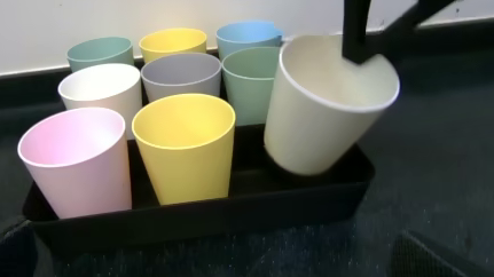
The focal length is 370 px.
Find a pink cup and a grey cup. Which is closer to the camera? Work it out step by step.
Pink cup: at (71, 148), depth ≈ 28.5 cm
Grey cup: at (181, 73), depth ≈ 37.6 cm
Depths: 28.5 < 37.6
Closer: pink cup
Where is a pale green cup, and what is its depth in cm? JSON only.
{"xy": [250, 64], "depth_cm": 37.4}
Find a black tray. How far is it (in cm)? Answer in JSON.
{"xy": [277, 199], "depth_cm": 26.4}
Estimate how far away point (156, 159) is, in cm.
24.8
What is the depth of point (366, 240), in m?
0.27
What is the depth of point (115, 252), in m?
0.28
